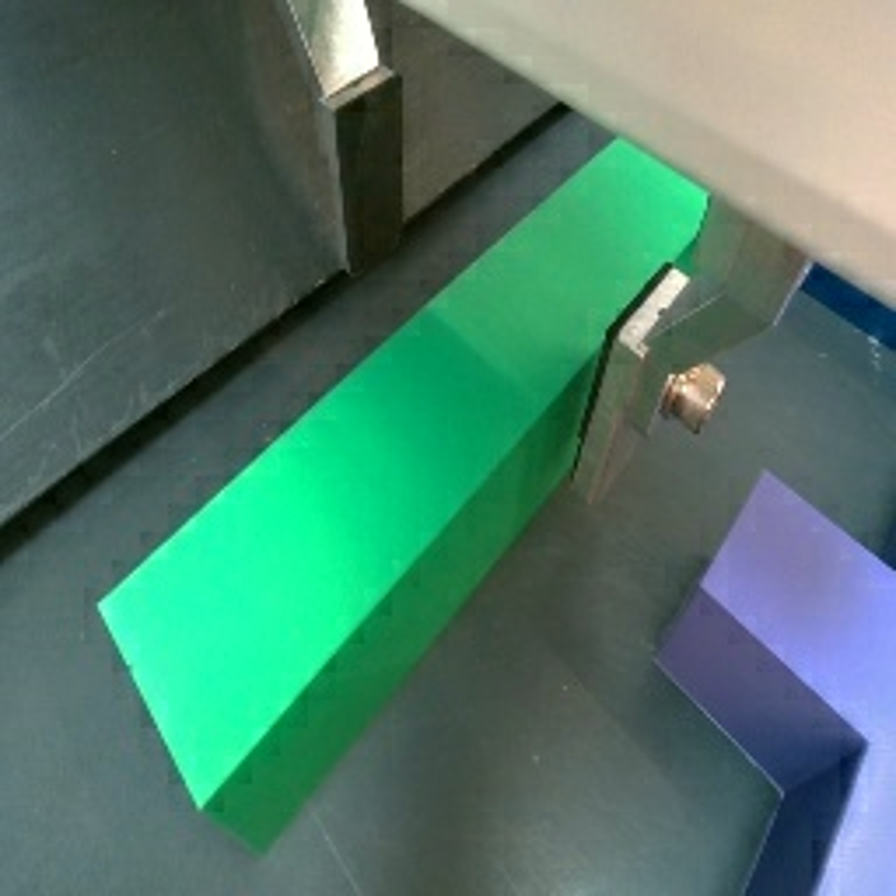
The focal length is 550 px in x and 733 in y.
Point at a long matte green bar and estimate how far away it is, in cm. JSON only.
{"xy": [264, 638], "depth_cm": 9.7}
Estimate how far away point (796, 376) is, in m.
0.175
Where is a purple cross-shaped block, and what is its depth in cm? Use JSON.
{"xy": [789, 638], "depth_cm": 10.3}
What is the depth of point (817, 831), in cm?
9.5
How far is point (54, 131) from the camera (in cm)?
14.1
